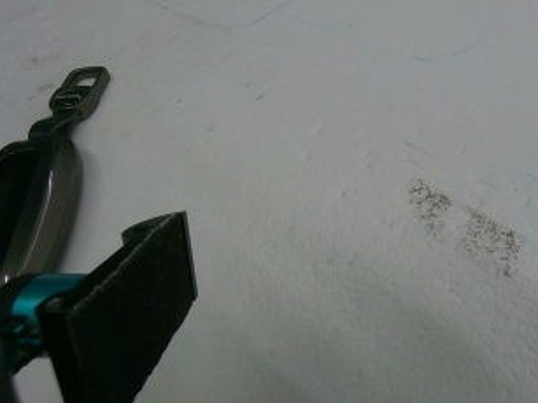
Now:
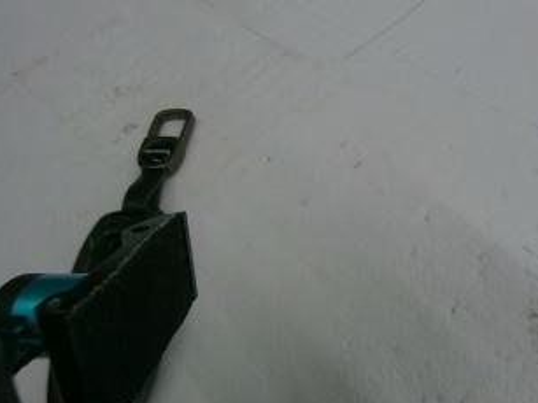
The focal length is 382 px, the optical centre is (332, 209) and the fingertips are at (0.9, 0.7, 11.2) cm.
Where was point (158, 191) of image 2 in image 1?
[69, 126]
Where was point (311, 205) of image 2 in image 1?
[216, 130]
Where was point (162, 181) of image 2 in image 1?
[73, 120]
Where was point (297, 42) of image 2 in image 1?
[209, 15]
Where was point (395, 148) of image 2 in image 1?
[294, 83]
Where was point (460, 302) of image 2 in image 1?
[349, 187]
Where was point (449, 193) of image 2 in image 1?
[341, 111]
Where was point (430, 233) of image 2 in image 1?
[323, 141]
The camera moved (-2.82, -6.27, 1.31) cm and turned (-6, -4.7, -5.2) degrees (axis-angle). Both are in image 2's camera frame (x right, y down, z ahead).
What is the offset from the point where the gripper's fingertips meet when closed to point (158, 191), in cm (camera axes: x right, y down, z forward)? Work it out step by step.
In image 1: (69, 126)
Lens distortion: small
Without the rotation = (69, 126) rotated by (6, 4.7, 5.2) degrees = (116, 66)
Shift in y = 66 - 191 = -125 px
Pixels from centre = 66 - 209 = -143 px
Depth = (focal length · move down - pixels from centre · move ahead) / shift = (382 · (-6.27) - (-143) · 1.31) / (-125) = (-2395.14 - (-187.33)) / (-125) = -2207.81 / (-125) = 17.7 cm
Right of the camera = (x - centre x) · depth / focal length = (158 - 332) · 17.7 / 382 = -8.1 cm
Down from the camera = (y - centre y) · depth / focal length = (191 - 209) · 17.7 / 382 = -0.8 cm
Offset = (right, down, depth) - fingertips = (-8.1, -0.8, 17.7) - (0.9, 0.7, 11.2) = (-9.0, -1.5, 6.5) cm
If I closed now, would that point be between the fingertips? no
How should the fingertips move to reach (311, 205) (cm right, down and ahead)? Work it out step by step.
In image 1: (216, 130)
Lens distortion: small
Without the rotation = (216, 130) rotated by (6, 4.7, 5.2) degrees = (256, 80)
Shift in y = 80 - 205 = -125 px
Pixels from centre = 80 - 209 = -129 px
Depth = (focal length · move down - pixels from centre · move ahead) / shift = (382 · (-6.27) - (-129) · 1.31) / (-125) = (-2395.14 - (-168.99)) / (-125) = -2226.15 / (-125) = 17.8 cm
Right of the camera = (x - centre x) · depth / focal length = (311 - 332) · 17.8 / 382 = -1.0 cm
Down from the camera = (y - centre y) · depth / focal length = (205 - 209) · 17.8 / 382 = -0.2 cm
Offset = (right, down, depth) - fingertips = (-1.0, -0.2, 17.8) - (0.9, 0.7, 11.2) = (-1.9, -0.9, 6.6) cm
If I closed now, would that point be between the fingertips? no
